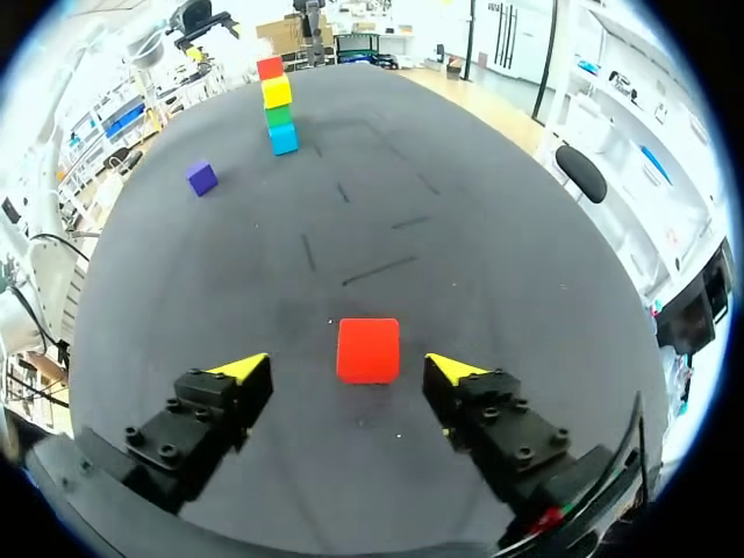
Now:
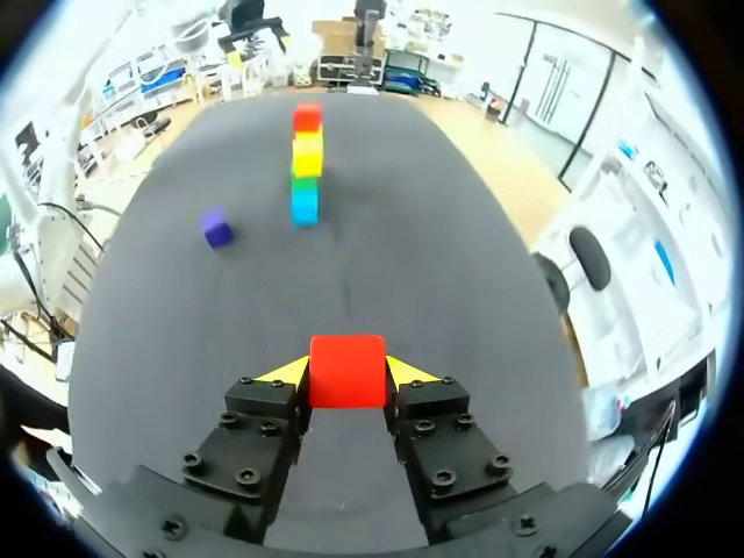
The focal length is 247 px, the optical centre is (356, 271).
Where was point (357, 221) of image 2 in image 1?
[338, 140]
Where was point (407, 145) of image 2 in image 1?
[372, 89]
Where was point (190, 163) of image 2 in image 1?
[168, 152]
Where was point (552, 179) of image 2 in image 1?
[527, 119]
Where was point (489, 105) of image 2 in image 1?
[448, 65]
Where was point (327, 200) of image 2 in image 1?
[305, 134]
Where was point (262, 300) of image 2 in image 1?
[254, 217]
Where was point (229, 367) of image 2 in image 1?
[224, 289]
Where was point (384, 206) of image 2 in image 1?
[361, 127]
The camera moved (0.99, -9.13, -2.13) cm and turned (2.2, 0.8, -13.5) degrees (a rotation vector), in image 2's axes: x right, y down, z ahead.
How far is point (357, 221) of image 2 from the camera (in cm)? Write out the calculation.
Same point in image 1: (338, 140)
Lens distortion: too large to triangulate
Depth by eye ≈ 30.5 cm
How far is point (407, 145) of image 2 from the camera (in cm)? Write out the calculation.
Same point in image 1: (372, 89)
Lens distortion: too large to triangulate
Depth by eye ≈ 44.5 cm
